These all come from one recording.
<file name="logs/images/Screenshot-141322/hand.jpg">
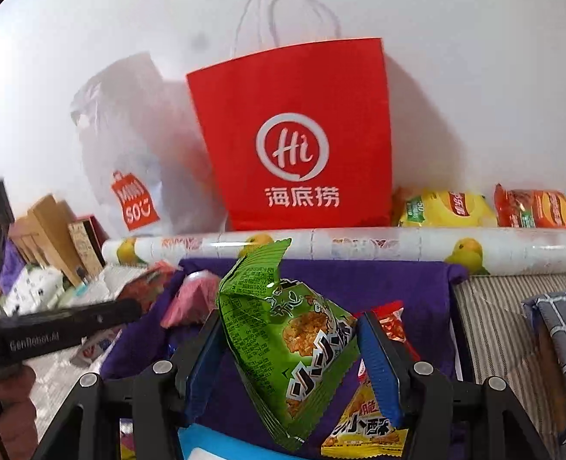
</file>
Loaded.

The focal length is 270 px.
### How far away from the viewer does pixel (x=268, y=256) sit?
109 mm

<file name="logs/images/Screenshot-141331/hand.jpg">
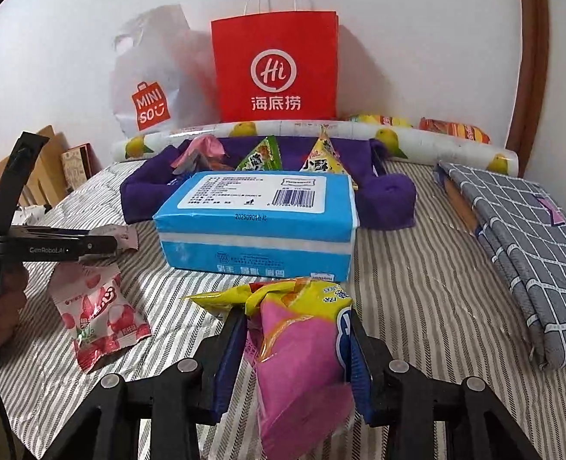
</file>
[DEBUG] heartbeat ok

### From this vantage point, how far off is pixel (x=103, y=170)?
502 mm

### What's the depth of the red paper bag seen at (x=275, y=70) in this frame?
421 mm

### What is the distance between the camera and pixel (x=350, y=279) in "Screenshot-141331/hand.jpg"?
212 mm

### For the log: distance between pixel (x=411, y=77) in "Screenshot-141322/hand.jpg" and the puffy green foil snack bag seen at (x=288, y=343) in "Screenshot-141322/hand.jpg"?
375 mm

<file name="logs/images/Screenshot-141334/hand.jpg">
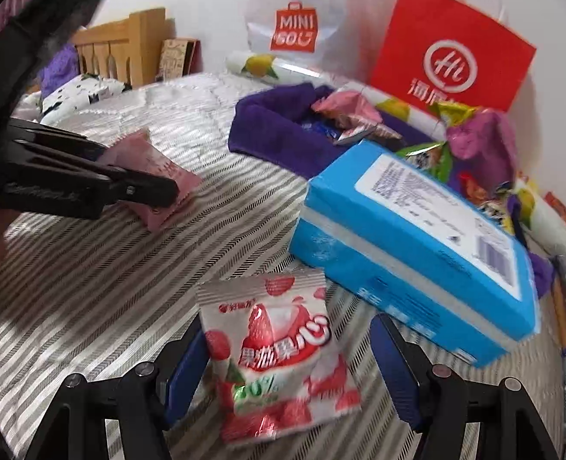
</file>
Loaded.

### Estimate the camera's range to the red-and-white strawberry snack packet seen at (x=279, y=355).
104 mm

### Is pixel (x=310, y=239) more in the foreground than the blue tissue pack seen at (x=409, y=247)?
no

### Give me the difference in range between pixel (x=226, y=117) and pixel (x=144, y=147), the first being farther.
154 mm

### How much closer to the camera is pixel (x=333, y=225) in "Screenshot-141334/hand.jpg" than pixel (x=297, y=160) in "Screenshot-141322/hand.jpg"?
162 mm

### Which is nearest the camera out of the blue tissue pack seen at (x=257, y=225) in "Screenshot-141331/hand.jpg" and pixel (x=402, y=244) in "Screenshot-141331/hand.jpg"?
the blue tissue pack seen at (x=257, y=225) in "Screenshot-141331/hand.jpg"

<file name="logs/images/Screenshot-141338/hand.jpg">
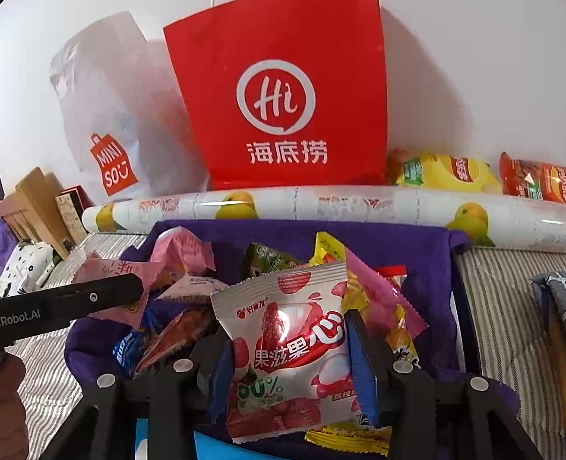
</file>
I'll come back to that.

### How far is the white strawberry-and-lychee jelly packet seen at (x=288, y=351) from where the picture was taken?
96 mm

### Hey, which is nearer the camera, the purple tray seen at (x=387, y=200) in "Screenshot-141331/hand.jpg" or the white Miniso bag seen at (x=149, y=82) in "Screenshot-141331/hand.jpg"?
the purple tray

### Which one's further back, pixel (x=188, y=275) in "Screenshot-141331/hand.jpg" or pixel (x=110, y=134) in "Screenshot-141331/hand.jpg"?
pixel (x=110, y=134) in "Screenshot-141331/hand.jpg"

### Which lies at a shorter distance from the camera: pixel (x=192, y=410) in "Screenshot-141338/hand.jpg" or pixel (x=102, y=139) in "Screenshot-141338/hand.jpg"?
pixel (x=192, y=410) in "Screenshot-141338/hand.jpg"

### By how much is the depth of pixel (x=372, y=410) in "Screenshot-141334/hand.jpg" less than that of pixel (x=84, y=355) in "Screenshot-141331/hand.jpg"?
25 mm

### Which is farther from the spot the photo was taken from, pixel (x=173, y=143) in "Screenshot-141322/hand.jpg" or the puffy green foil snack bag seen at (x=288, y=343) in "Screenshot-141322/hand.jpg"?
pixel (x=173, y=143) in "Screenshot-141322/hand.jpg"

